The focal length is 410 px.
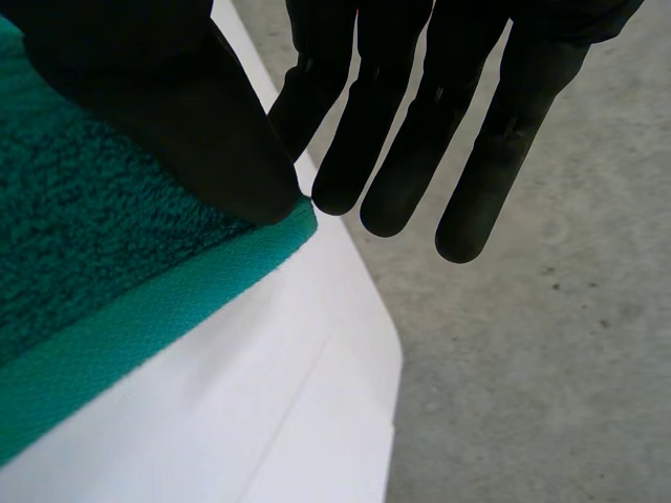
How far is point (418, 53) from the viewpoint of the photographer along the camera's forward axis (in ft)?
1.585

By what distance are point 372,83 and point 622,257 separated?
1.584 ft

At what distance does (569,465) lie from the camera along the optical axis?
562 mm

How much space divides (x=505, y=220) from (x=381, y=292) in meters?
0.185

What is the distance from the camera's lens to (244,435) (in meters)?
0.215

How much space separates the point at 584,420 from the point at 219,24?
66.1cm

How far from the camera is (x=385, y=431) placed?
377 millimetres

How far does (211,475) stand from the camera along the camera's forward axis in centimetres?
18.7

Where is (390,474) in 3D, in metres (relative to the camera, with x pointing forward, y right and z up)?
(0.647, 0.093, -0.357)

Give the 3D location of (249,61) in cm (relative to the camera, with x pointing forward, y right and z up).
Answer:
(47.6, -9.6, 21.6)

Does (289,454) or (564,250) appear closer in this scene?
(289,454)

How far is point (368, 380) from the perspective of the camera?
397 mm

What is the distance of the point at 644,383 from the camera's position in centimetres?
50.9

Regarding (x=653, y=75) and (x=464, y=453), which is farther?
(x=464, y=453)

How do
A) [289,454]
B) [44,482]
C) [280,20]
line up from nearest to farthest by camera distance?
1. [44,482]
2. [289,454]
3. [280,20]

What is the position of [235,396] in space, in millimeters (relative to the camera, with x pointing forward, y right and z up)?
(219, -51, -79)

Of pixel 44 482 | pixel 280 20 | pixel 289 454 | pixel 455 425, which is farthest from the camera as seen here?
pixel 455 425

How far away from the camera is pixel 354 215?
1.787 ft

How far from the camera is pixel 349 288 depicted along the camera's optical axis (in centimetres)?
45.6

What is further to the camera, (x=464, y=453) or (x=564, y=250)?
(x=464, y=453)

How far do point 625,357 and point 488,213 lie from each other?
52.6 centimetres

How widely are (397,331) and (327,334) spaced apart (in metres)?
0.247
